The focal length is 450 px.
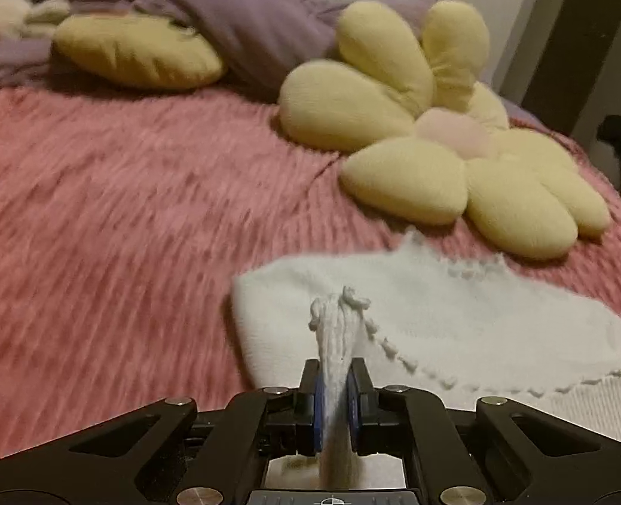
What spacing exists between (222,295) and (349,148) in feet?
1.018

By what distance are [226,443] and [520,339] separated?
0.353 meters

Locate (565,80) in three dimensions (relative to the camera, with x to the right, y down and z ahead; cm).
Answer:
(199.6, -137.6, 294.1)

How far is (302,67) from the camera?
0.593m

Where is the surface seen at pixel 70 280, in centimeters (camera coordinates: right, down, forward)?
(-18.7, 2.1, 31.3)

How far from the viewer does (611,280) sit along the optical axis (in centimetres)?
48.6

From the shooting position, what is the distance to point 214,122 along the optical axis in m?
0.580

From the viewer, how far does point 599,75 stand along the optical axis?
2499 millimetres

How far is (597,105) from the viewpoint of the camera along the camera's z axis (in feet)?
8.256

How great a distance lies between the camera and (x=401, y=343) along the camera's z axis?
1.079 feet

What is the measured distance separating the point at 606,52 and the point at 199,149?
3.193 meters

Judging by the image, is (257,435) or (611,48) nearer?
(257,435)

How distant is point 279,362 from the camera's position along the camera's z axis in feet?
0.923

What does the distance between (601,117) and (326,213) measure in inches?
114.99

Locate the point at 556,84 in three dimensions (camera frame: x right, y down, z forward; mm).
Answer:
(1970, -1369, 3039)

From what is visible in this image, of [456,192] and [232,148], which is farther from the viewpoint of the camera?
[232,148]

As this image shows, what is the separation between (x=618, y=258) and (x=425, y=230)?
0.328m

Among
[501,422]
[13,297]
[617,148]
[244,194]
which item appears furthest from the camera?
[617,148]

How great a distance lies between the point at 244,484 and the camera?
2.62 inches

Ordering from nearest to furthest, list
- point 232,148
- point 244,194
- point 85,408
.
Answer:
point 85,408 → point 244,194 → point 232,148

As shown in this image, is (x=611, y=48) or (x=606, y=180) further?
(x=611, y=48)

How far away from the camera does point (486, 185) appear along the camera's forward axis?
20.00 inches

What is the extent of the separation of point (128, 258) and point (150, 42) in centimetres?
40.2
